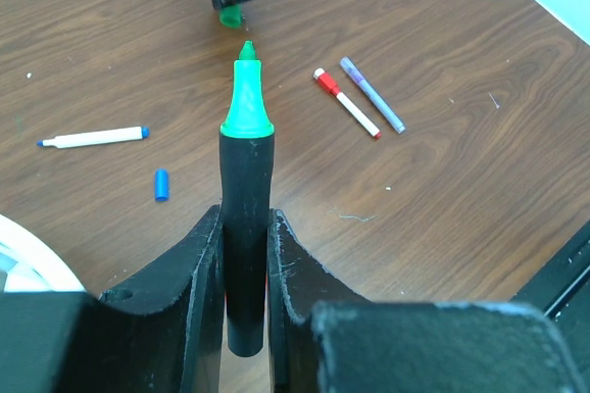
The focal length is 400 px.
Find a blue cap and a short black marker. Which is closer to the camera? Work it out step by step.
Blue cap: at (161, 183), depth ≈ 40.2 cm
Short black marker: at (244, 179), depth ≈ 11.4 cm
Compare the depths: 11.4 < 40.2
Answer: short black marker
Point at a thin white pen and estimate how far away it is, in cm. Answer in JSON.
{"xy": [93, 138], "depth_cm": 41.7}
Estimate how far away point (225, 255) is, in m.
0.122
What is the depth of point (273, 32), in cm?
52.7
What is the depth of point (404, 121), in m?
0.488
